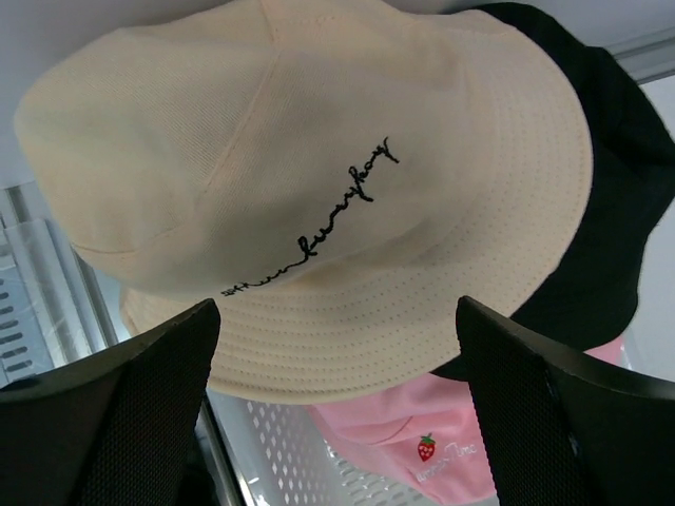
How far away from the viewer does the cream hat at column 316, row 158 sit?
Approx. 12.7 cm.
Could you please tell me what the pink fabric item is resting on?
A white perforated surface
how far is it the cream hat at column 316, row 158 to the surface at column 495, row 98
Approx. 9.5 cm.
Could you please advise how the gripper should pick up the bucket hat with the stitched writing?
Please pinch a fold of the soft brim gently and lift slowly, so the other fabric items aren't dragged along.
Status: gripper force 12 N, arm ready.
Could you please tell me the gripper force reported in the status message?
12 N
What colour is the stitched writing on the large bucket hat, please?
The stitched writing is black.
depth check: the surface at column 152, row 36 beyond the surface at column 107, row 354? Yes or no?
Yes.
